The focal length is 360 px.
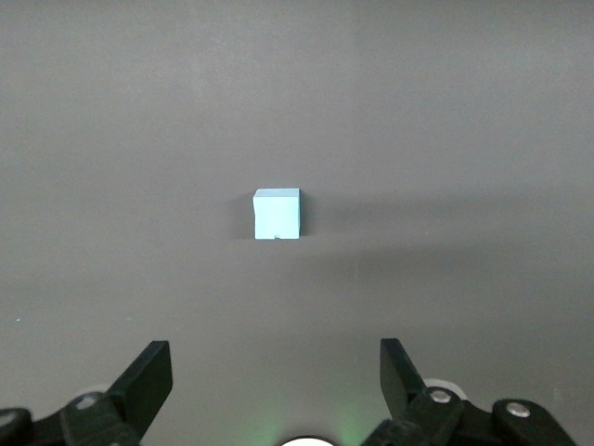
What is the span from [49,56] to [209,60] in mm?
219

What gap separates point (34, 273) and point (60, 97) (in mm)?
285

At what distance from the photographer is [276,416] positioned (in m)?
0.654

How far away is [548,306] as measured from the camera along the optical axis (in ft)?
1.933

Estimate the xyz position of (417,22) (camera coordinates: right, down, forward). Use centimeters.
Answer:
(15.6, -27.2, 47.6)

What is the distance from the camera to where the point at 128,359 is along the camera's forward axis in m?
0.623

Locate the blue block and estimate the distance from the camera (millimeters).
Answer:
(277,216), 483 millimeters

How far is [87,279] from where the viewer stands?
1.908ft

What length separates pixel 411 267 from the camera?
572mm

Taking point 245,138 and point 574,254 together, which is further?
point 574,254

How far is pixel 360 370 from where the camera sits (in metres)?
0.625

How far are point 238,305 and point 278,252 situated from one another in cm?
11.5

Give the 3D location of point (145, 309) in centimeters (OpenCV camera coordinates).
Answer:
(-25.8, 13.8, 59.6)

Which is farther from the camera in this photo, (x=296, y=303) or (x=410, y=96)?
(x=296, y=303)

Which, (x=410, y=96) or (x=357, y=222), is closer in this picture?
(x=410, y=96)

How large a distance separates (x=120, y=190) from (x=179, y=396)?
0.379 meters

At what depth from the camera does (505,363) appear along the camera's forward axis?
62.0 centimetres

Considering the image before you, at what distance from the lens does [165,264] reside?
574 mm
